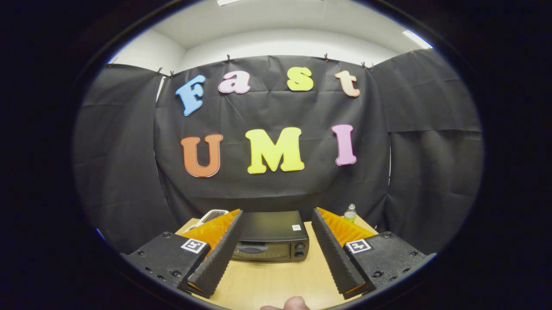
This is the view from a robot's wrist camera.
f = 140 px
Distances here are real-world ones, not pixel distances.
[request] how far away is the spot at (326,203) from the spot at (262,122)
[reply] I'd say 0.735 metres.
[request] Please estimate how far the spot at (271,128) lies from the spot at (262,135).
[reply] About 0.075 metres apart.
[request] What distance is the spot at (262,135) from the camera at?
[reply] 0.846 metres.
[request] I want to know how far the spot at (189,210) is from the camera.
[reply] Around 0.800 metres.
[request] Estimate, in the real 3D scene, the distance from the spot at (363,113) to the spot at (281,93).
[reply] Just about 0.614 metres.
